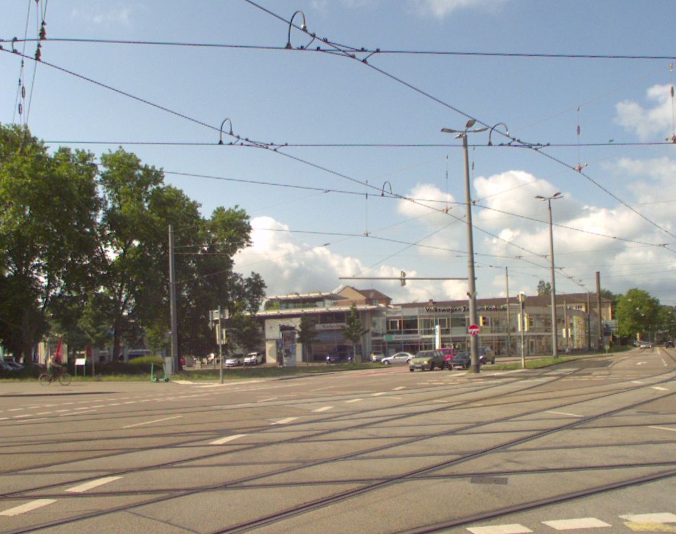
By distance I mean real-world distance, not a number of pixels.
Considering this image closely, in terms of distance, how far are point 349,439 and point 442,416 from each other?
3.80m

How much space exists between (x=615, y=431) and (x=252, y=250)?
56.2 metres

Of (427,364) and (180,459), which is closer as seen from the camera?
(180,459)

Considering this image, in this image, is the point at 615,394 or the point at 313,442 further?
the point at 615,394

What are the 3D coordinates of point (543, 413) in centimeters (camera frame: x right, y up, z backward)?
(444, -325, -1356)

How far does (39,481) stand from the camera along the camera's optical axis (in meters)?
7.06

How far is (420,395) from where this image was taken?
65.9ft

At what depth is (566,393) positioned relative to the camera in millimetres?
19244

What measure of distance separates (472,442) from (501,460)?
4.97ft

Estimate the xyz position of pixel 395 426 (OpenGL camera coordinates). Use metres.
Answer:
(1.09, -3.16, -11.94)

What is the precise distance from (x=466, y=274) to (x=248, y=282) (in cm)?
3182

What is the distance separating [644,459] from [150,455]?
22.8 ft

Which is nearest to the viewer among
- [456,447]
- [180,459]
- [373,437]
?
[180,459]

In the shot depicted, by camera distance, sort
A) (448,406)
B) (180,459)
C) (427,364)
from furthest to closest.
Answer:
(427,364)
(448,406)
(180,459)

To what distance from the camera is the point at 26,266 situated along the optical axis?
48183 millimetres

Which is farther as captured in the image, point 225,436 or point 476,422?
point 476,422

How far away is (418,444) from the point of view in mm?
9498

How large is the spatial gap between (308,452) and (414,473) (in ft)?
7.00

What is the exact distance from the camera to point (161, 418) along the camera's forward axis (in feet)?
47.6

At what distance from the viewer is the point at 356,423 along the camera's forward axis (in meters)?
12.6

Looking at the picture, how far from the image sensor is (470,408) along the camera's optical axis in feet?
50.2

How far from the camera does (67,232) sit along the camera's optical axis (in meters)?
42.3

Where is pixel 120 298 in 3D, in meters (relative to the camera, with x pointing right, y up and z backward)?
(-18.96, -2.63, -49.92)
